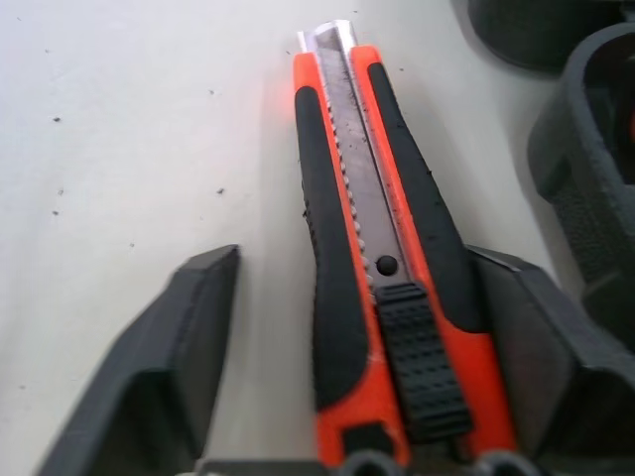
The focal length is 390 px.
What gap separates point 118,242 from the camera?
112 mm

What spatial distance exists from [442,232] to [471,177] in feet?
0.115

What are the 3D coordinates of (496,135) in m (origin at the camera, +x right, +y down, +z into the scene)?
(0.056, -0.033, 0.120)

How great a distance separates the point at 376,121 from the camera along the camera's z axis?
10.4cm

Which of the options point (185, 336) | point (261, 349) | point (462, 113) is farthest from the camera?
point (462, 113)

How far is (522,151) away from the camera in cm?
11.7

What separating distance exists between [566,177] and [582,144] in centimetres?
1.2

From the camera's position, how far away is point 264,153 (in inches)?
4.91

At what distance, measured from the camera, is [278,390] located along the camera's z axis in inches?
3.66

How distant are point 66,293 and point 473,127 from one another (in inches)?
5.04

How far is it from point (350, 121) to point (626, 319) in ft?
0.257

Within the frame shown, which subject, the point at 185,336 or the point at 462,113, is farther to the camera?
the point at 462,113

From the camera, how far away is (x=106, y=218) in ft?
0.381

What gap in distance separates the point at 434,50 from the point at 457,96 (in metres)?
0.023

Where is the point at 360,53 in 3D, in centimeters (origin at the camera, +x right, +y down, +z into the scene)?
(1.3, -5.6, 11.6)

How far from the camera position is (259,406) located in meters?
0.091

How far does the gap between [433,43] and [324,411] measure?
5.09 inches

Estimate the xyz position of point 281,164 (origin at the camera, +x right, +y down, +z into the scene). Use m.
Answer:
(-0.011, -0.024, 0.123)

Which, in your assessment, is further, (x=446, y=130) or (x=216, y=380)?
(x=446, y=130)

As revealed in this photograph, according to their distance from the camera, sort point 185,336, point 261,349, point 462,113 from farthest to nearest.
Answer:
point 462,113
point 261,349
point 185,336

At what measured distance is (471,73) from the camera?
0.132m

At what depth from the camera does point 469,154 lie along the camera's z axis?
118 millimetres

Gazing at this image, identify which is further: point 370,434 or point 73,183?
point 73,183
